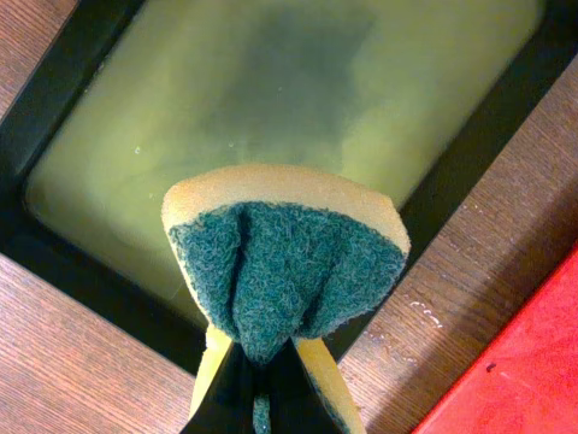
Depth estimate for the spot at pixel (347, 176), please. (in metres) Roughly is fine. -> 0.22 m.
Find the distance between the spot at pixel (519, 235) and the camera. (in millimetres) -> 240 mm.
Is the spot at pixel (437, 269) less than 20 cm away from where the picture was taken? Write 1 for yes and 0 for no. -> 0
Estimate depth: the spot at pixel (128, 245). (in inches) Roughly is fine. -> 8 in.
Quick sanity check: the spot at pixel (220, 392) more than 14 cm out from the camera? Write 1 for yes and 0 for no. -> 0
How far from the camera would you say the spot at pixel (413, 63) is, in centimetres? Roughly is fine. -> 21 cm.
